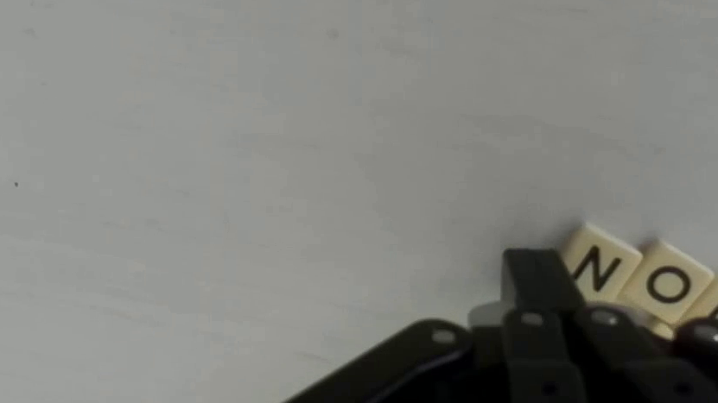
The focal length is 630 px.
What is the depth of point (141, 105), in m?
0.174
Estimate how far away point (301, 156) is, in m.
0.175
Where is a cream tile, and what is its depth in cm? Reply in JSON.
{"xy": [669, 281], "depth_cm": 17.3}
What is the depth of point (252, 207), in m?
0.181
